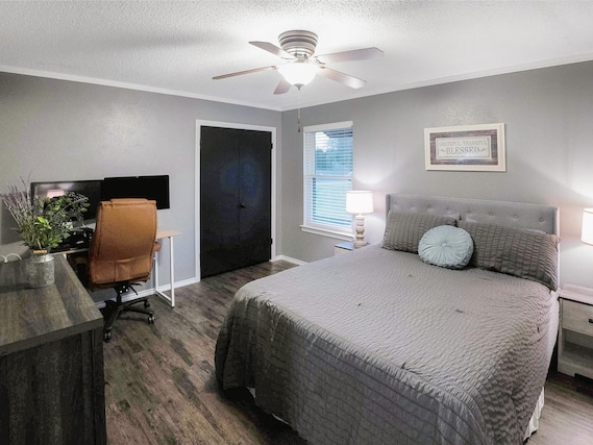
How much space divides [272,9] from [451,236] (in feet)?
7.17

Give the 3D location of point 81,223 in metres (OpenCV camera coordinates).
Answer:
(-2.12, 0.01, 3.34)

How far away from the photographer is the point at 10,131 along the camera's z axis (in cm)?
298

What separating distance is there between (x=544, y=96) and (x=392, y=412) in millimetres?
2849

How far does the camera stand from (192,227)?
426 cm

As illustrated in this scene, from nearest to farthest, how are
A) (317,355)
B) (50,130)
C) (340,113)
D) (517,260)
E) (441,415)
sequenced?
(441,415), (317,355), (517,260), (50,130), (340,113)

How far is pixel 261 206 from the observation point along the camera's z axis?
16.6 feet

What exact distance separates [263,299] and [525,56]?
9.09 ft

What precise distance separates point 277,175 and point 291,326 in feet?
11.9

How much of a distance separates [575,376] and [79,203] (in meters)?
4.35

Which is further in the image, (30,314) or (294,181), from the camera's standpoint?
(294,181)

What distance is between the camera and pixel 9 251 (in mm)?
2995

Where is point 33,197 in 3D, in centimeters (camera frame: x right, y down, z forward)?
(-229, -22, 294)

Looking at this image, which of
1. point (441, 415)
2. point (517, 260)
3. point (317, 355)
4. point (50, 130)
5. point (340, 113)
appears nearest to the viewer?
point (441, 415)

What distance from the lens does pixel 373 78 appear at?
11.2 ft

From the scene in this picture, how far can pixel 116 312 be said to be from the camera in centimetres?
318

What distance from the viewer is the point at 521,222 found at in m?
2.87

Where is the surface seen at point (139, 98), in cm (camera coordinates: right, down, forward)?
(-171, -135, 368)

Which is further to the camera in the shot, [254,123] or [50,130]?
[254,123]

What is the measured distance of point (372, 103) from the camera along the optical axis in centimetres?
397

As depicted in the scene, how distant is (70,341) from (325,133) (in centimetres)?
403

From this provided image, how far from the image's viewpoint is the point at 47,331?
1.15 m

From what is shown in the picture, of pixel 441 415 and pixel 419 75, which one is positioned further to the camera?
pixel 419 75
